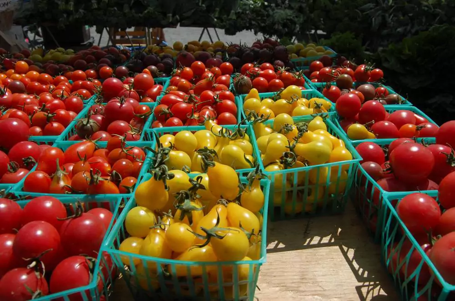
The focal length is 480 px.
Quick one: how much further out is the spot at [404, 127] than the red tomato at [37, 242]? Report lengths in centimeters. about 16.8cm
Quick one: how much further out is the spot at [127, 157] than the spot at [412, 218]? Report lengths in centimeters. about 9.8cm
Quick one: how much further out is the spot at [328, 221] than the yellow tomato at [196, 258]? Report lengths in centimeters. about 12.4cm
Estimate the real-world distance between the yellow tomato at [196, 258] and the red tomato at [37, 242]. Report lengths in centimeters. about 11.7cm
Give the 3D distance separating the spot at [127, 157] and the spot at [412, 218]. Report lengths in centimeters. about 26.6cm
